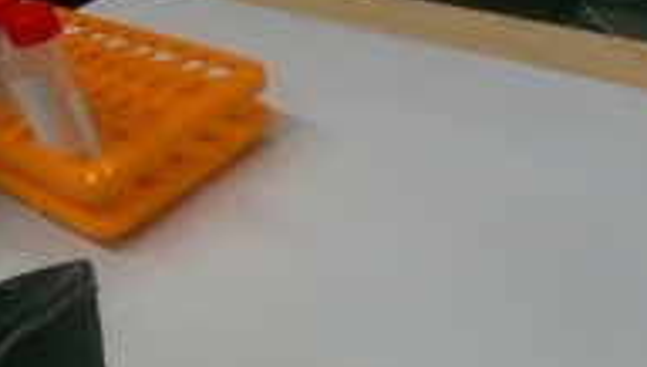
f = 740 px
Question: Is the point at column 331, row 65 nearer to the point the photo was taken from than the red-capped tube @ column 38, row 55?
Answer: no

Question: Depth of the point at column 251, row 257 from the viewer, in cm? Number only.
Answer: 34.8

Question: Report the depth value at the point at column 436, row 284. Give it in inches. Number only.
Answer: 12.3

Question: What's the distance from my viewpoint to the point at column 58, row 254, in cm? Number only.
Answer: 37.3

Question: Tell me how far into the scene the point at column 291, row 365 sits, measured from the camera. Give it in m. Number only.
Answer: 0.289

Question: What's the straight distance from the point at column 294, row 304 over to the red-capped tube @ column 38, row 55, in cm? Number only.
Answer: 14.7

